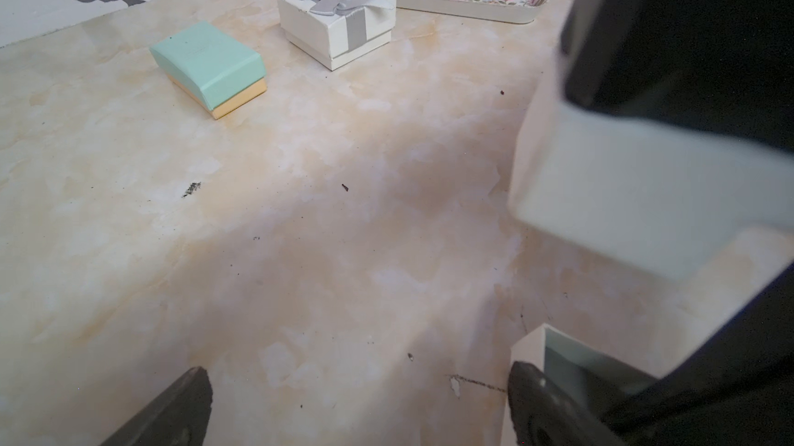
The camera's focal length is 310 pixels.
For the hand to aim right at the white ribboned box at pixel column 338, row 37, up or down according to its camera? -> Up.
Do you need to move left to be aligned with the white ribboned box at pixel column 338, row 37? (Y/N) -> Y.
What forward distance along the tool axis separates the fingertips from the white ribboned box at pixel column 338, row 37 in m? -> 0.220 m.
